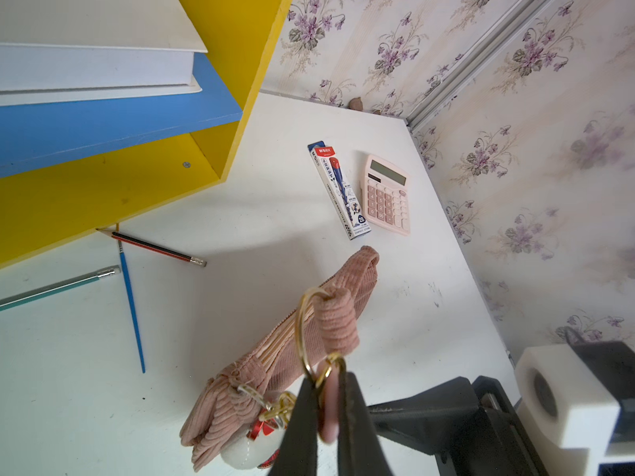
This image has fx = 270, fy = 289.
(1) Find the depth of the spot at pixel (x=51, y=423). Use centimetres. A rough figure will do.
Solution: about 25 centimetres
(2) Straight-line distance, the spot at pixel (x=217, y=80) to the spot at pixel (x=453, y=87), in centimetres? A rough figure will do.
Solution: about 67 centimetres
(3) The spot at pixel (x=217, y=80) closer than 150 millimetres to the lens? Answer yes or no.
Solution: no
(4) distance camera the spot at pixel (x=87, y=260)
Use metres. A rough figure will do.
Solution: about 0.30 metres
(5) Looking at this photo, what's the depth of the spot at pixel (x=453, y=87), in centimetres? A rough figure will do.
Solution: about 70 centimetres
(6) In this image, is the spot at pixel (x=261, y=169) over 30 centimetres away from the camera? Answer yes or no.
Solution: yes
